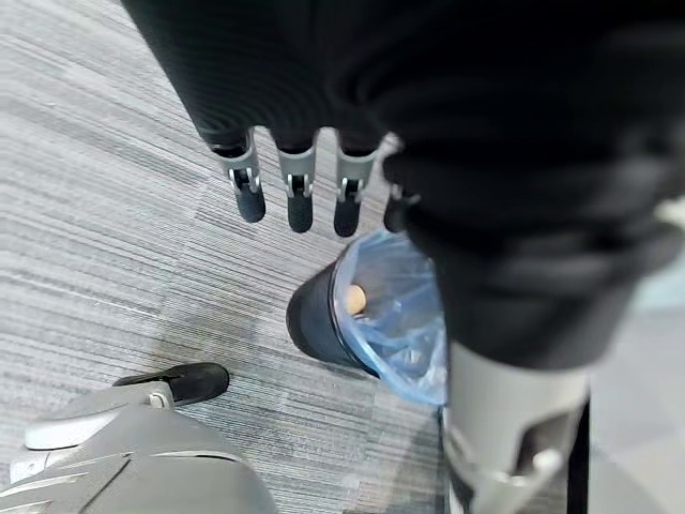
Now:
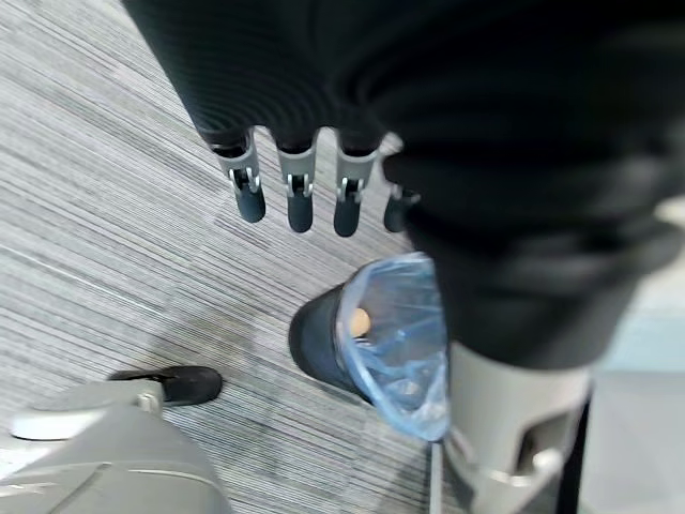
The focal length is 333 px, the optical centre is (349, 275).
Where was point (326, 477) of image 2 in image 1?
[343, 453]
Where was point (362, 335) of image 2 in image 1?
[360, 311]
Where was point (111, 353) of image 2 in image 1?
[113, 361]
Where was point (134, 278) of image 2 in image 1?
[122, 284]
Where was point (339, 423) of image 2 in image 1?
[349, 400]
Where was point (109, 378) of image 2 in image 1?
[115, 385]
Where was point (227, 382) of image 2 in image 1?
[233, 375]
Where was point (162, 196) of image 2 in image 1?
[137, 196]
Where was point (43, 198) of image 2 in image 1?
[15, 214]
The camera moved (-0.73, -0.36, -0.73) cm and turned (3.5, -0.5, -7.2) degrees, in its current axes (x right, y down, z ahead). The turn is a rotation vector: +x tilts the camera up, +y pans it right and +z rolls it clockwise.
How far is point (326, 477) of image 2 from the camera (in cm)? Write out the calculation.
Same point in image 1: (343, 453)
Lens distortion: small
Corrected for the turn = (343, 453) rotated by (-3.5, 0.5, 7.2) degrees = (321, 478)
Disparity in x = 321 - 326 = -5 px, too small to triangulate
Depth by eye ≈ 61.2 cm
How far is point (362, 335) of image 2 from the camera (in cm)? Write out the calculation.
Same point in image 1: (360, 311)
Lens distortion: small
Corrected for the turn = (360, 311) rotated by (-3.5, 0.5, 7.2) degrees = (357, 333)
Disparity in x = 357 - 362 = -5 px, too small to triangulate
Depth by eye ≈ 61.7 cm
